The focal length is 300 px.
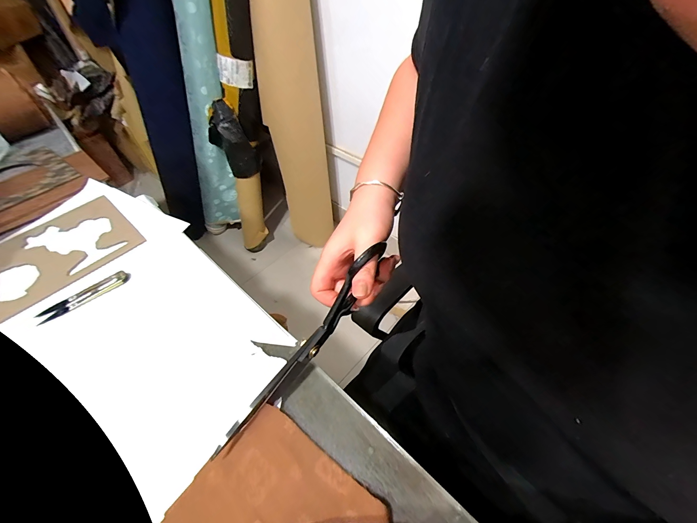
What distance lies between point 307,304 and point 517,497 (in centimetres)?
99.8

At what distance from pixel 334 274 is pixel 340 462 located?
171 millimetres

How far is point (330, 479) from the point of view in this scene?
0.811ft

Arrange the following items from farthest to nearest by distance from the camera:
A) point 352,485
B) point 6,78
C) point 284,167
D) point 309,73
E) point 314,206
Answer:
point 314,206, point 284,167, point 309,73, point 6,78, point 352,485

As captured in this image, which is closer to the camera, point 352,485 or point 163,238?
point 352,485

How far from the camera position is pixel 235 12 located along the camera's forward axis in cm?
81.7

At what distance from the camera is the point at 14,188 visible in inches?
20.89

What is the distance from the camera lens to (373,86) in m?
1.117

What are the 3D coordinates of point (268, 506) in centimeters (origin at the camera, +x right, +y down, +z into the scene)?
(-6.3, 19.3, 23.6)

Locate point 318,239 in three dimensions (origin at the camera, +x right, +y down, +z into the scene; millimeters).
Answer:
(-142, -106, 1425)

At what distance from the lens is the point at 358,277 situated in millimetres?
274

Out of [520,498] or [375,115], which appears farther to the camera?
[375,115]

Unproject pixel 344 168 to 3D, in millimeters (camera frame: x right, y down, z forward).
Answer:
(-16, -400, 1299)

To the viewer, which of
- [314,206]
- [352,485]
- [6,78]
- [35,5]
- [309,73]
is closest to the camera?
[352,485]

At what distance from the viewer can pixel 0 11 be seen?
1577 mm

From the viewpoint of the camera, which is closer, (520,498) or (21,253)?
(520,498)

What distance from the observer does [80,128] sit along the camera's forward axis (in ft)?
5.066

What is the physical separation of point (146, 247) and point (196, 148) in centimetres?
92.1

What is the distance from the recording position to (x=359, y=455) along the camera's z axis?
0.855ft

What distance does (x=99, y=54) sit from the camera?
114.5 cm

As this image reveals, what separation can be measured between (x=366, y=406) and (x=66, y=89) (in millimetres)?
2003

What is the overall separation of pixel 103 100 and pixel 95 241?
1.560m

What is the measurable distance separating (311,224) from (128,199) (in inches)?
36.09
